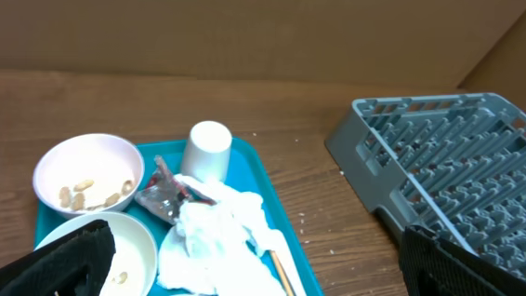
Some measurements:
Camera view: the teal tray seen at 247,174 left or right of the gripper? Left
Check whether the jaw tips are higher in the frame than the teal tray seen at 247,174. No
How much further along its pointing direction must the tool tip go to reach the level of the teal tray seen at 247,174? 332mm
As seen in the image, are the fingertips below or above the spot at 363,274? Above
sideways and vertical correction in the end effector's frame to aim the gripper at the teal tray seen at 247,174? 15mm to the left; 205mm down
